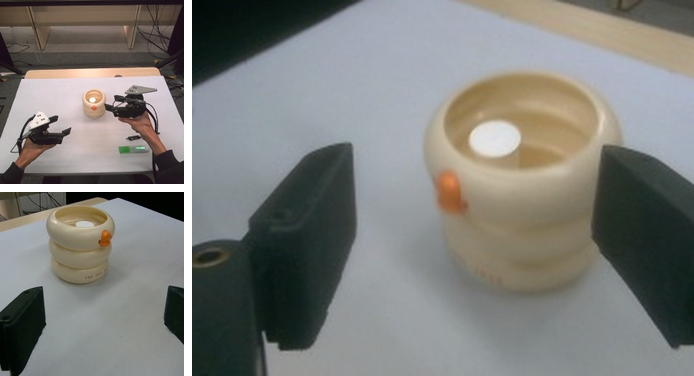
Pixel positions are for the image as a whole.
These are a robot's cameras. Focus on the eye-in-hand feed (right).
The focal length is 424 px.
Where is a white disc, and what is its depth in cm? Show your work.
Location: (494, 138)
Edges: (469, 139), (519, 139)
Size in the image = 519 − 469 = 50 px
Physical size ≈ 2.6 cm
Depth = focal length × physical size ÷ size in the image = 424 × 2.6 ÷ 50 = 22.0 cm
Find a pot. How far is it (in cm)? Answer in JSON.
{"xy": [522, 181], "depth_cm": 18.7}
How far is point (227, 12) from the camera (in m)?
0.684
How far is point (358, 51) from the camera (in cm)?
48.5
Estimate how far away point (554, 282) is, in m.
0.238
